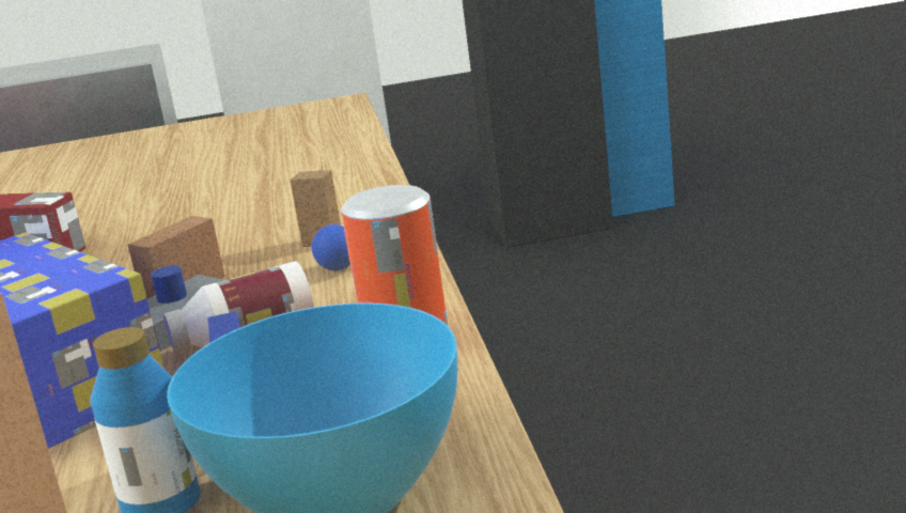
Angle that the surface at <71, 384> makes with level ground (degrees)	90
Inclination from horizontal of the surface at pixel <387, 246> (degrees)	90
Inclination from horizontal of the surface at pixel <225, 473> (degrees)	73
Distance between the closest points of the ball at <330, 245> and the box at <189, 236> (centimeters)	9.0
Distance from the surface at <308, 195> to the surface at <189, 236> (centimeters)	12.8
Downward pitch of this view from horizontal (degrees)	21
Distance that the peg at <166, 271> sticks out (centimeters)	2.4
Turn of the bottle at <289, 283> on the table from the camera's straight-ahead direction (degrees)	69
